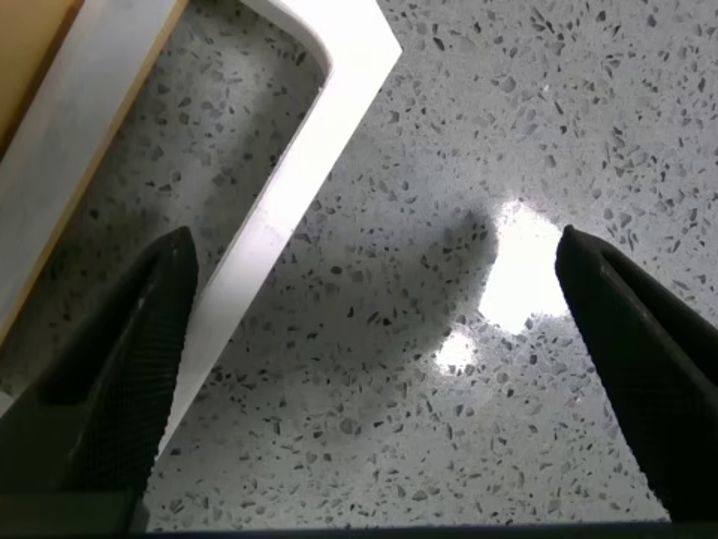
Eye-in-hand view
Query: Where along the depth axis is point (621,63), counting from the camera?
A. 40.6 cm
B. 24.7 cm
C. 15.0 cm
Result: C
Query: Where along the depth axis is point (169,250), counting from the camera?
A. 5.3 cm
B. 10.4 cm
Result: B
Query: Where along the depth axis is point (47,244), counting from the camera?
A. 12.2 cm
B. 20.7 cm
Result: A
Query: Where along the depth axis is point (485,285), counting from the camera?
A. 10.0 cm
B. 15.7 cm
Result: B
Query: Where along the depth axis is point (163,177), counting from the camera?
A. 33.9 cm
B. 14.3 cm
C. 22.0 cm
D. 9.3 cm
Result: B
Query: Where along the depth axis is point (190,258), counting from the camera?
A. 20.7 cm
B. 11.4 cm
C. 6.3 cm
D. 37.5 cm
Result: B
